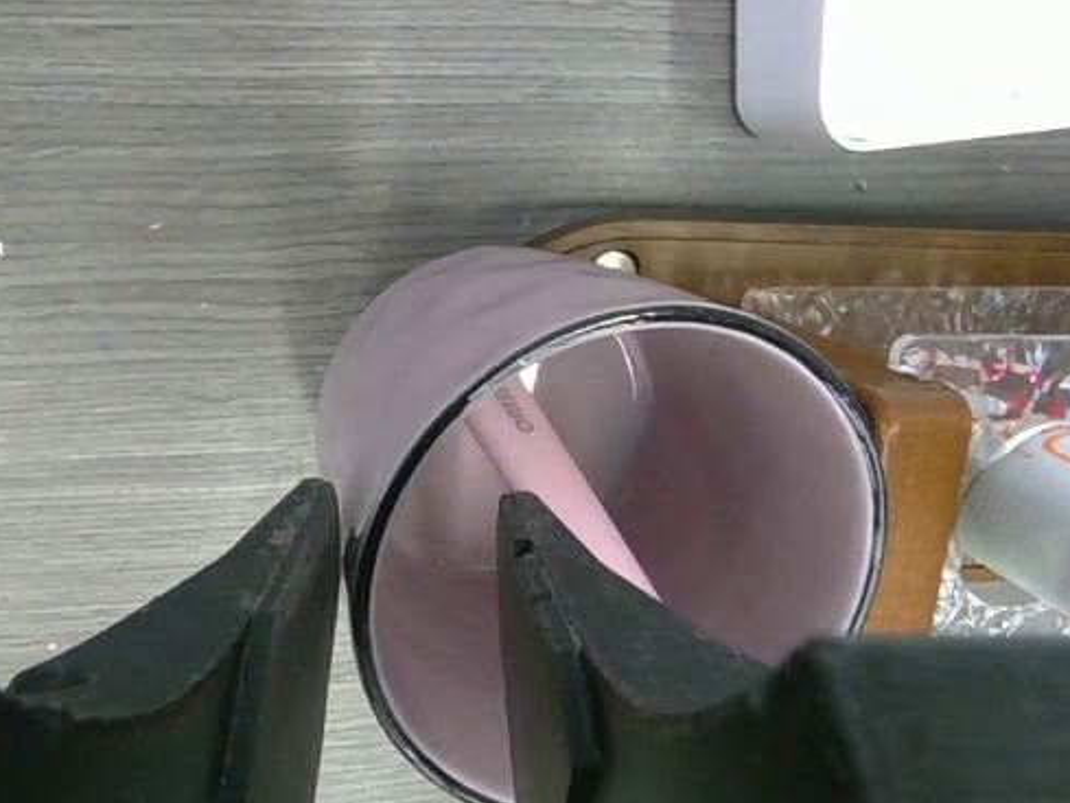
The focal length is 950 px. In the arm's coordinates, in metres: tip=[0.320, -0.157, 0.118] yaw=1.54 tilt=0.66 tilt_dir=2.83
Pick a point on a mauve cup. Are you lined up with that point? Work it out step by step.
Mauve cup: pixel (710, 421)
Where the gripper would land if it went straight down: (339, 364)
Gap right in the picture ≈ 0.063 m
Gap up in the picture ≈ 0.003 m
Picture right, in the arm's axes = (cos(yaw), sin(yaw)) = (cos(1.54), sin(1.54)) = (0.031, 1.000)
Picture up, in the arm's axes = (-sin(yaw), cos(yaw)) = (-1.000, 0.031)
Move = gap right × picture right + gap up × picture up = 0.063 × (0.031, 1.000) + 0.003 × (-1.000, 0.031) = (-0.001, 0.063) m
Target = tip + move = (0.320, -0.157) + (-0.001, 0.063) = (0.319, -0.094) m
Distance to move = √((-0.001)² + 0.063²) = 0.063 m
Lined up (within 0.02 m)? 0.063 ≥ 0.02, so no
